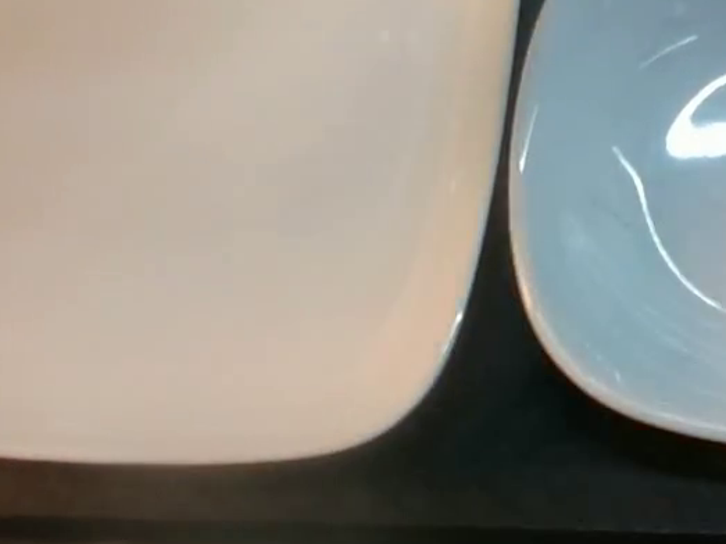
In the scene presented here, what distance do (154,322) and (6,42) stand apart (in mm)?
84

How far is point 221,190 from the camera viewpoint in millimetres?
331

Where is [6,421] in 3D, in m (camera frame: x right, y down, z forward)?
(-0.085, 0.037, 0.327)

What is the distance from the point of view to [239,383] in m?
0.317

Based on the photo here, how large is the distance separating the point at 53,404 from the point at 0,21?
10.1cm

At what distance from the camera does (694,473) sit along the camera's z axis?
0.967 feet

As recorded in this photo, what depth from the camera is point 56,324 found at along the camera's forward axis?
0.334 metres

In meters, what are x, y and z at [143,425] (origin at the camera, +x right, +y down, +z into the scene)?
(-0.052, 0.037, 0.318)

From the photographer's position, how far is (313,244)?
1.061 ft

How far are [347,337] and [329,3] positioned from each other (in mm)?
86

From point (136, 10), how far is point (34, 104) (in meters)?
0.035

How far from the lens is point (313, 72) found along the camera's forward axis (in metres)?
0.330

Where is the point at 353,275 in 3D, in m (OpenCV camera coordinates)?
(-0.002, 0.001, 0.320)

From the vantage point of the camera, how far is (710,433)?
277 mm

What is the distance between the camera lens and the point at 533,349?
1.011ft

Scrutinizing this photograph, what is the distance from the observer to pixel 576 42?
30.9 centimetres

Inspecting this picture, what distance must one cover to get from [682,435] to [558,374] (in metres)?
0.034

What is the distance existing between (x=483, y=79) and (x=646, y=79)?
41 mm
